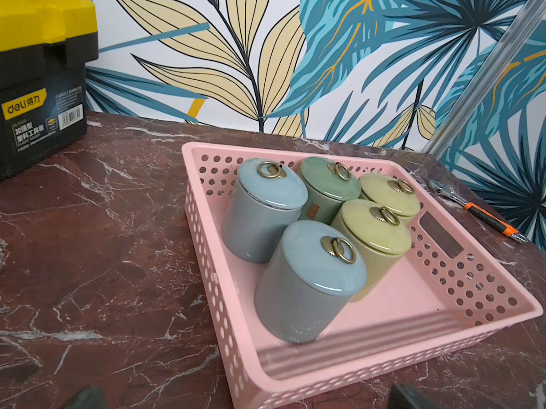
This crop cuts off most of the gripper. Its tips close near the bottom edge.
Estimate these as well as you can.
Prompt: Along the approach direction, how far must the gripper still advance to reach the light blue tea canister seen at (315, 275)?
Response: 137 millimetres

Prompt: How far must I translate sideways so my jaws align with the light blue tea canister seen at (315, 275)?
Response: right: 57 millimetres

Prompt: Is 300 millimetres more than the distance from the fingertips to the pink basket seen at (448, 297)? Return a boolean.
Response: false

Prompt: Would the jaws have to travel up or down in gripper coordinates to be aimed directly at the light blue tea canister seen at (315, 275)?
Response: down

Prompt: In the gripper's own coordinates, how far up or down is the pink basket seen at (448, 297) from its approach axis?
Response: down: 162 millimetres

